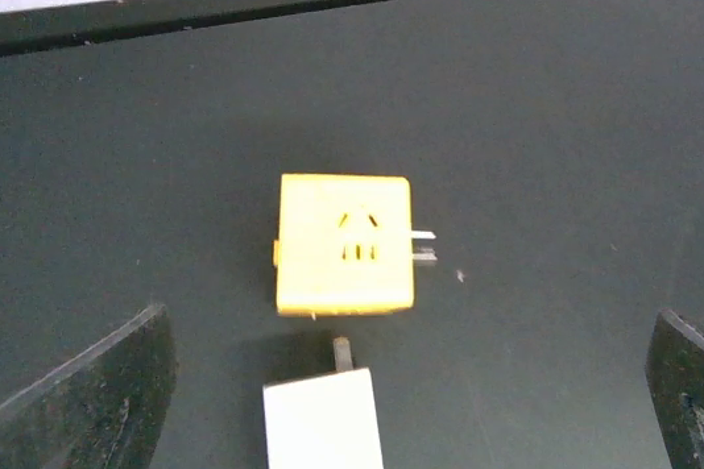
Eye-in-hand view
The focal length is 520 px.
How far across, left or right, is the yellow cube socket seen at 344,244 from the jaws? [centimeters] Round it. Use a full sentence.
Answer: The lateral move that lines the hand up with the yellow cube socket seen at 344,244 is 3 centimeters to the left.
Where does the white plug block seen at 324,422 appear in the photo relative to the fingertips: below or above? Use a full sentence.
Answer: The white plug block seen at 324,422 appears below the fingertips in the photo.
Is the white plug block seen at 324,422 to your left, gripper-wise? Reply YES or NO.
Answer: YES
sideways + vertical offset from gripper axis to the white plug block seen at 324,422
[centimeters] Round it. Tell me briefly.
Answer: Move 4 centimeters to the left and 13 centimeters down.
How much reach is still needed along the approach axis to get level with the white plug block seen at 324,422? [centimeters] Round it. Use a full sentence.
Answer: Along the tool axis, the white plug block seen at 324,422 sits beyond the tool tip by 8 centimeters.
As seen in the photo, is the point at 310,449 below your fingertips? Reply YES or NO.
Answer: YES.
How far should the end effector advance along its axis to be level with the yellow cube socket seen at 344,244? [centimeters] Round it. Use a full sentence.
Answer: Looking down the gripper's axis, the fingertips are behind the yellow cube socket seen at 344,244 by 12 centimeters.
